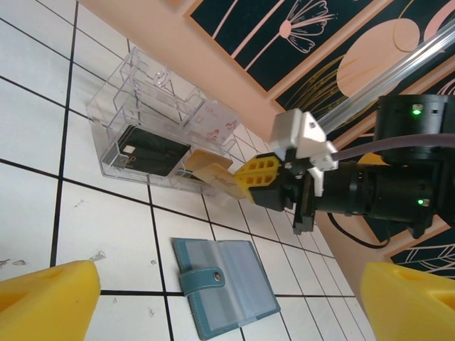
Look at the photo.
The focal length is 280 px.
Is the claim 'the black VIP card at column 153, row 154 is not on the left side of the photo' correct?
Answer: No
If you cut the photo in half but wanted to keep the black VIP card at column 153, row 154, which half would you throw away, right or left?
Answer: Right
